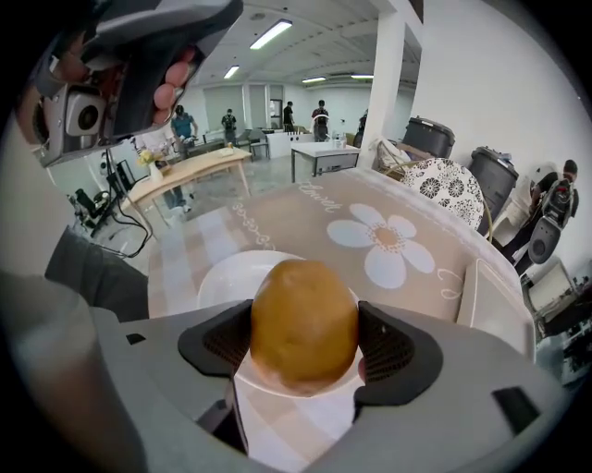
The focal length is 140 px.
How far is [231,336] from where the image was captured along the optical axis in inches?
2.40

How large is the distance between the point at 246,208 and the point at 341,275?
193 mm

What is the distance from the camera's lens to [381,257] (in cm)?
17.6

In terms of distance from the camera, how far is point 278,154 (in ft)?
11.759

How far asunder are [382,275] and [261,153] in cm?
435.0

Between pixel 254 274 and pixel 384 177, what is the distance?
46.1 cm

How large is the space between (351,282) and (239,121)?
6.125 meters

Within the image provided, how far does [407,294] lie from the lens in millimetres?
137

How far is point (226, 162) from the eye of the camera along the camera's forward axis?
113.8 cm

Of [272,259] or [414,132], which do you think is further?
[414,132]

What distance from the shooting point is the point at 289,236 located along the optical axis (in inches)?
7.76

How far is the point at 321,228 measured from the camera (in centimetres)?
21.1

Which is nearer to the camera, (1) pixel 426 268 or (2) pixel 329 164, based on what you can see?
(1) pixel 426 268

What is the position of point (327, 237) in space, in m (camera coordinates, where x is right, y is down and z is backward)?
(0.040, 0.004, -0.198)

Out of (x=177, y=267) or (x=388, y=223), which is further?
(x=388, y=223)

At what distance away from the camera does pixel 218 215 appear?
22.1 cm

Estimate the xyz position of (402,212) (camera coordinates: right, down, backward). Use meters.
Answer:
(0.220, -0.050, -0.259)

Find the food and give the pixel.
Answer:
(303,323)
